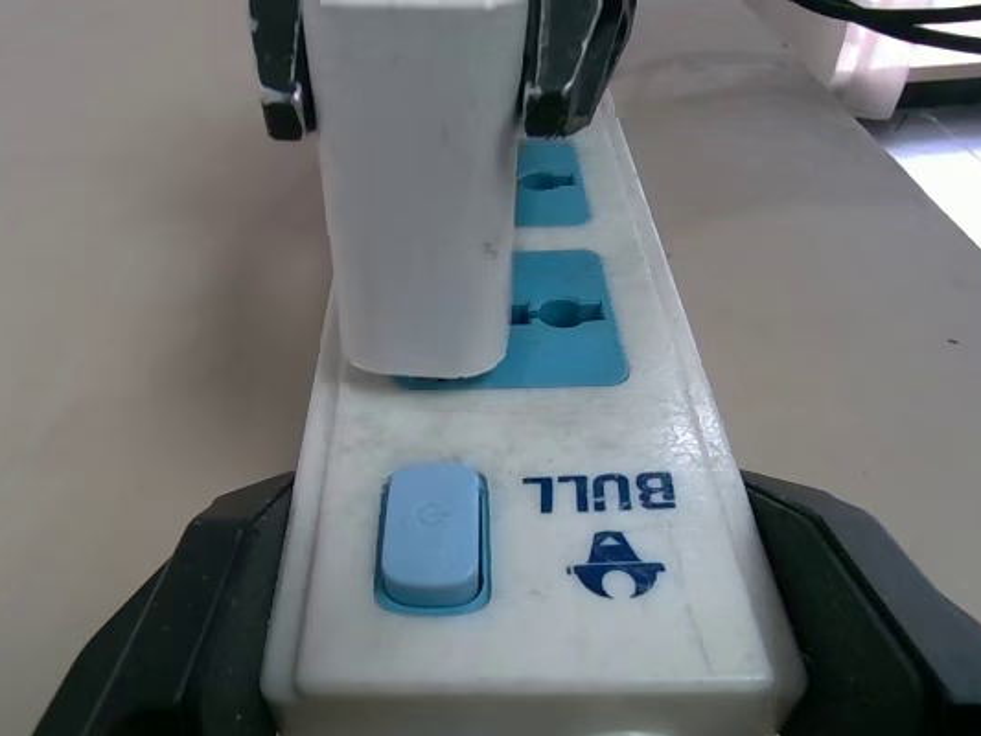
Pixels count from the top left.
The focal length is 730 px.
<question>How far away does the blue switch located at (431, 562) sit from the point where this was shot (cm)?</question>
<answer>8.0 cm</answer>
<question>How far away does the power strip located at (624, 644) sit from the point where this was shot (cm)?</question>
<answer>7.6 cm</answer>
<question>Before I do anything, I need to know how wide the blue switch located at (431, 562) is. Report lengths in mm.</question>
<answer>12 mm</answer>
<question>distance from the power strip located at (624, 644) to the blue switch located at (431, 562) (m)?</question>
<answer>0.022 m</answer>
